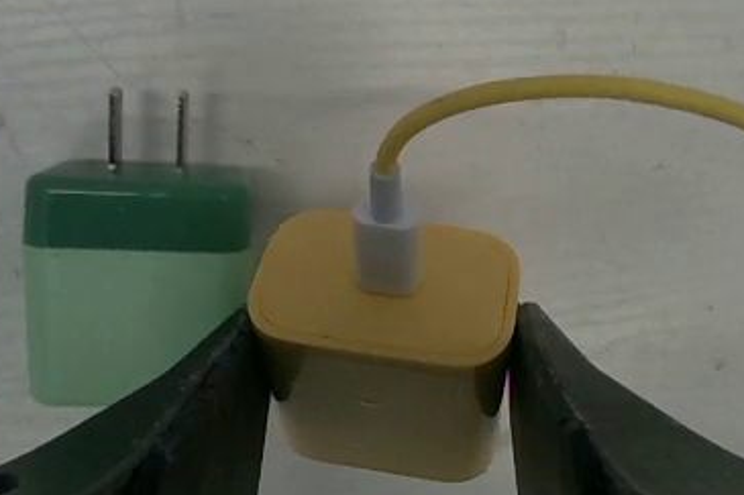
If a right-to-left scan line sweeps across the photo, does it pass the gripper after or before the teal plug? Answer in JSON.
Answer: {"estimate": "before"}
Would a person facing the camera see the white connector to the left of the teal plug? Answer in JSON.
Answer: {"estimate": "yes"}
